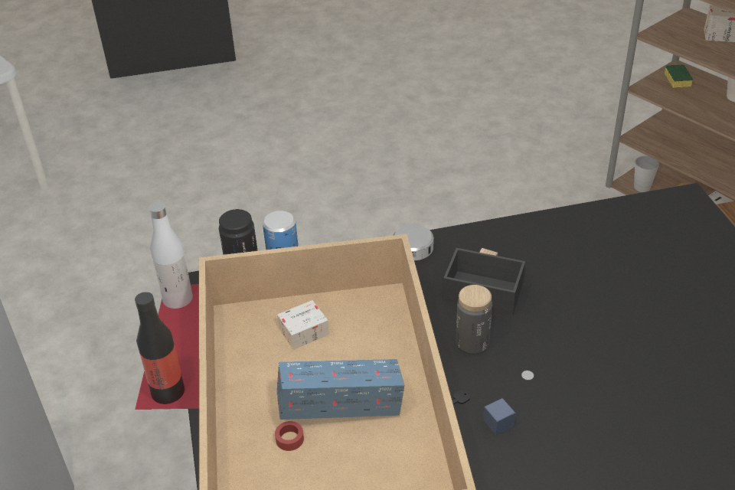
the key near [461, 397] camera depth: 1.6 metres
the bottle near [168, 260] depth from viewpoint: 1.8 metres
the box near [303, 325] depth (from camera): 1.7 metres
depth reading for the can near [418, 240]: 1.9 metres
